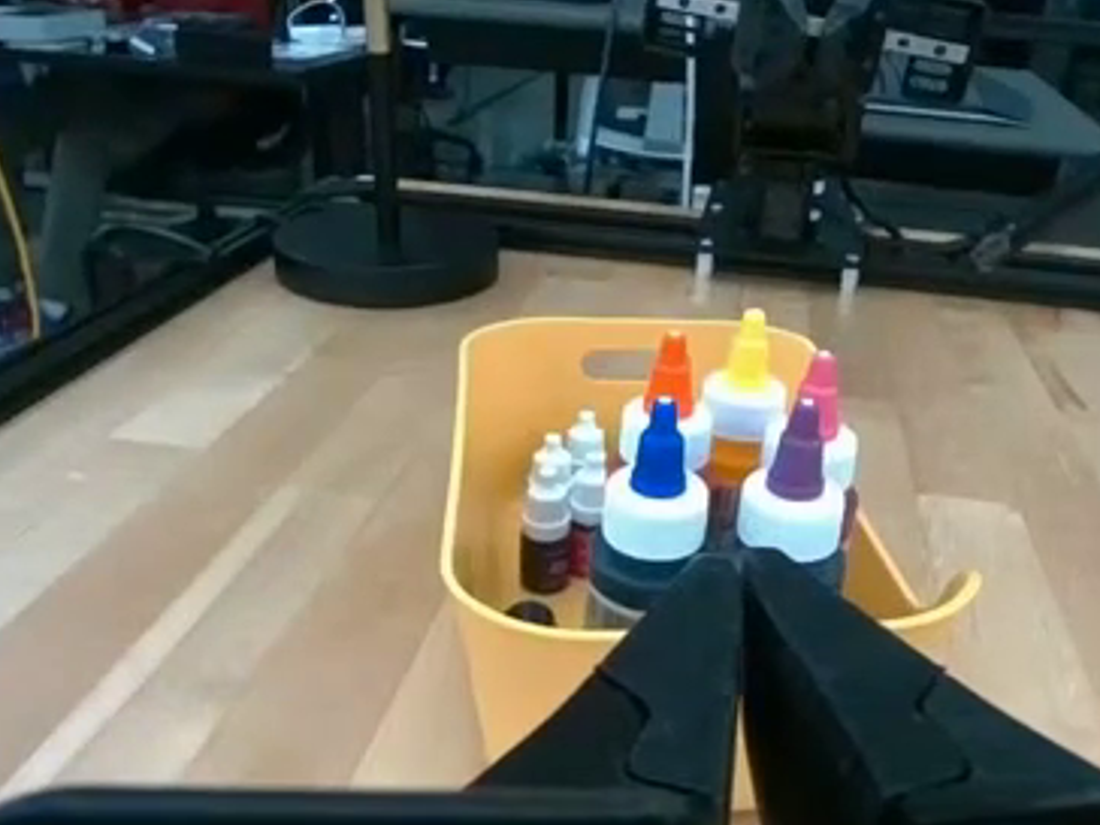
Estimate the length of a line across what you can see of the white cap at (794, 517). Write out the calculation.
Real size ≈ 2.8 cm
Edge pixels: (738, 508), (842, 526)
Size in the image = √((842 − 738)² + (526 − 508)²) = 106 px
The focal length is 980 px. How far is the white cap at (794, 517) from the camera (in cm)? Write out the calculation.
Depth = focal length × real size ÷ size in the image = 980 × 2.8 ÷ 106 = 25.9 cm
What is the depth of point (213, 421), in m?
0.47
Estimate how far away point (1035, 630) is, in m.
0.37
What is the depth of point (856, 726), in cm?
6.6
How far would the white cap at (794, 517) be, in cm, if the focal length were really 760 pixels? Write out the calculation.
Depth = focal length × real size ÷ size in the image = 760 × 2.8 ÷ 106 = 20.1 cm
